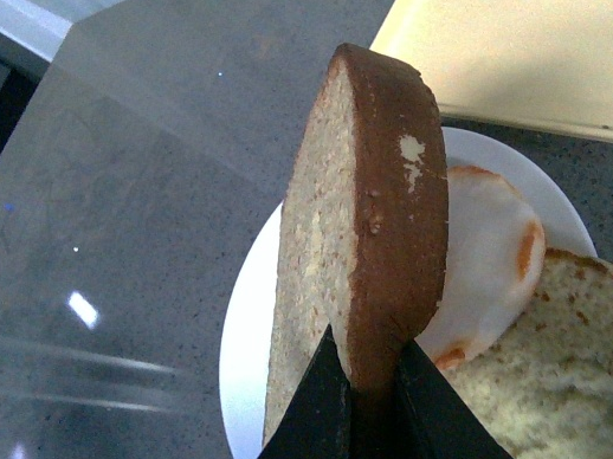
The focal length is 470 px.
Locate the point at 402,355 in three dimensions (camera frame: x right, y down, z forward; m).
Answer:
(0.017, 0.022, 0.081)

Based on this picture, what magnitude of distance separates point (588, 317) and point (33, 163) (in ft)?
2.926

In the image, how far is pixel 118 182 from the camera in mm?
561

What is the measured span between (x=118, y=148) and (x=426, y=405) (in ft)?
1.985

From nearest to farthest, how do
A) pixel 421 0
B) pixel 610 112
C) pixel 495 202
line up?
pixel 495 202, pixel 610 112, pixel 421 0

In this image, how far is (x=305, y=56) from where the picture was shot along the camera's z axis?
15.84 inches

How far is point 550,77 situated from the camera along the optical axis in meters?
0.234

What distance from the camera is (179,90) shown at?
0.556 meters

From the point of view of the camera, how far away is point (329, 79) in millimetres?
120

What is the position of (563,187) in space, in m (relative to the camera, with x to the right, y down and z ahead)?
(0.118, -0.019, 0.210)

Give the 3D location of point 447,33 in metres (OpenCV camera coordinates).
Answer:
(0.091, -0.127, 0.299)

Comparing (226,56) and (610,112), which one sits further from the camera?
(226,56)

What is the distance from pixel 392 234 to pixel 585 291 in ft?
0.305

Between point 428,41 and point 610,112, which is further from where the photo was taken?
point 428,41

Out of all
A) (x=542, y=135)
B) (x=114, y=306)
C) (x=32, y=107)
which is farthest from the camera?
(x=32, y=107)

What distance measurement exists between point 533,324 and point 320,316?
0.282 ft

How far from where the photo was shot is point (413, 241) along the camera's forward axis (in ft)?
0.267

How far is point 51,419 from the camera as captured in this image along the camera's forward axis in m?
0.448

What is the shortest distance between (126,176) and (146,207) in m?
0.088

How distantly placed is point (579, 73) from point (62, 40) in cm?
115.0

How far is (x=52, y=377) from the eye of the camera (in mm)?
477

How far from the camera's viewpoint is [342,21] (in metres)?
0.390

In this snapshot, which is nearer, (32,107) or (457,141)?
(457,141)
